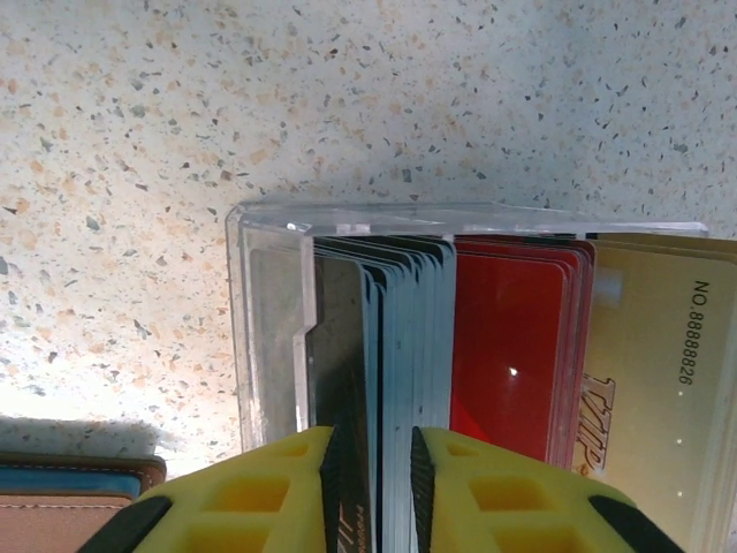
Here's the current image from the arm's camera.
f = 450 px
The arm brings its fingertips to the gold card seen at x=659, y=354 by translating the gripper 6.3 centimeters to the right, 1.3 centimeters up and 1.5 centimeters forward.
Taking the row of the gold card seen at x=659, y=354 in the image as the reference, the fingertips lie below it.
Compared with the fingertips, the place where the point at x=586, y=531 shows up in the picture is lower.
